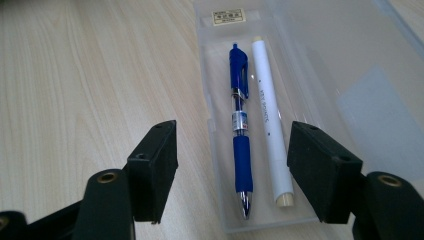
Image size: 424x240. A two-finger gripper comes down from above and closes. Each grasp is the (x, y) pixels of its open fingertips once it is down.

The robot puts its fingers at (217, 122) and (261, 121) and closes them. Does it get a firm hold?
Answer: Yes

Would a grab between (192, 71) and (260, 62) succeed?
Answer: No

